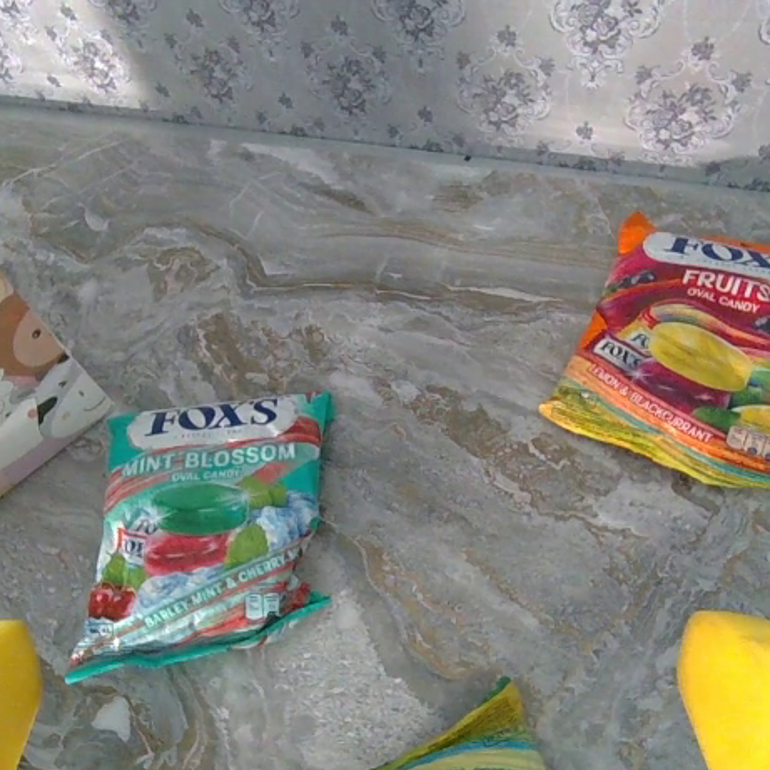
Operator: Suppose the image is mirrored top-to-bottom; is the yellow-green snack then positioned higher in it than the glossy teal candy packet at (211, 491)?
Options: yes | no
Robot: yes
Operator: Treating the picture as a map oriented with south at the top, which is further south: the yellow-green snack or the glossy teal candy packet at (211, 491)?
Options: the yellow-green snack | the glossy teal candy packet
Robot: the glossy teal candy packet
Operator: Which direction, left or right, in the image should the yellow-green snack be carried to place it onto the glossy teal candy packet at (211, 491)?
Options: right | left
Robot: left
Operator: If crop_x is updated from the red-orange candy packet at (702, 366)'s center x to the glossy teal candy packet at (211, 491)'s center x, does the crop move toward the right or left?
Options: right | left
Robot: left
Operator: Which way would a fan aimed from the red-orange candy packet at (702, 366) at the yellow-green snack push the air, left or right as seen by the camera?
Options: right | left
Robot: left
